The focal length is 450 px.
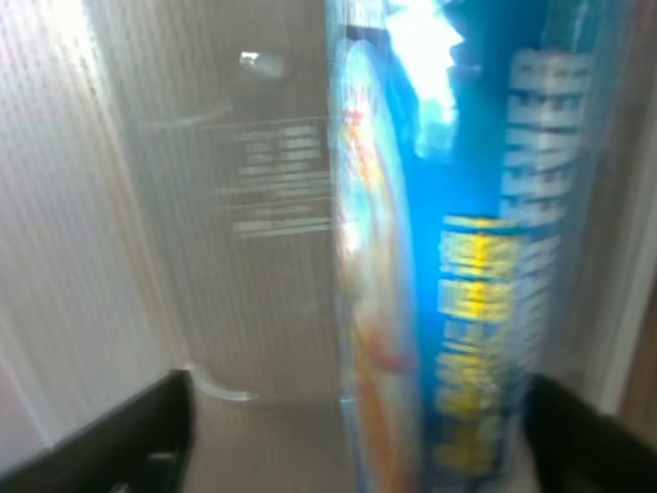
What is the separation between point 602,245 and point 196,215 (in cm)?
15.8

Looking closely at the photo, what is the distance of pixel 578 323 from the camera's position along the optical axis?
187 millimetres

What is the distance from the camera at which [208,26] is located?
13.8 centimetres

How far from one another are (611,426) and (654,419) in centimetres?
20.0

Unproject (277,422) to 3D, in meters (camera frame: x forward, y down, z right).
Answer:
(0.221, 0.087, -0.025)

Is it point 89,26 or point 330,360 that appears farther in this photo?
point 330,360

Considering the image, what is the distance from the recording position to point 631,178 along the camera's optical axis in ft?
0.511

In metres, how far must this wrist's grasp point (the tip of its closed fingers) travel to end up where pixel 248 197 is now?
0.094

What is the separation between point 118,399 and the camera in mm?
216

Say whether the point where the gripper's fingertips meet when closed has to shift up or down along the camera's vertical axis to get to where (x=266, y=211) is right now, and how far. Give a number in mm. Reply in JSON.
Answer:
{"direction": "up", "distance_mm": 47}

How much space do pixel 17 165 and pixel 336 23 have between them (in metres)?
0.121

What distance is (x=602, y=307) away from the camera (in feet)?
0.599

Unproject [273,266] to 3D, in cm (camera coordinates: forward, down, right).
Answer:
(17.8, 0.8, -2.2)

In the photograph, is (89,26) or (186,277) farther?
(186,277)

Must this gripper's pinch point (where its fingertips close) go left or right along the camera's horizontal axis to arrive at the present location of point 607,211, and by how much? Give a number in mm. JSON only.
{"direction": "right", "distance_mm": 100}

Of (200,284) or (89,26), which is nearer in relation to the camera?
(89,26)

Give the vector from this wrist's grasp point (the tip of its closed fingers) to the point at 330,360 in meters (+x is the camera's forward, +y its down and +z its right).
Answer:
(0.106, 0.017, -0.005)

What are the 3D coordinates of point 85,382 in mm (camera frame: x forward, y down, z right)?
(211, 63, -111)

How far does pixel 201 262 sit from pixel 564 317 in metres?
0.154

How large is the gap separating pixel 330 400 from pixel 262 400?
0.107 ft

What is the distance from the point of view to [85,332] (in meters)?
0.197

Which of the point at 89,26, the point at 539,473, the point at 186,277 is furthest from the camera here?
the point at 186,277

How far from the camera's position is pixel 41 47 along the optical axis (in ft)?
0.471

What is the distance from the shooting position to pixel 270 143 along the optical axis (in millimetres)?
155

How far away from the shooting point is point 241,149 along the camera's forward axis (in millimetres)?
156

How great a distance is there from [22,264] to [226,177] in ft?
0.301

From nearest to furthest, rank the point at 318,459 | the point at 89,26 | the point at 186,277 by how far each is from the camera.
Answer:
the point at 89,26
the point at 186,277
the point at 318,459
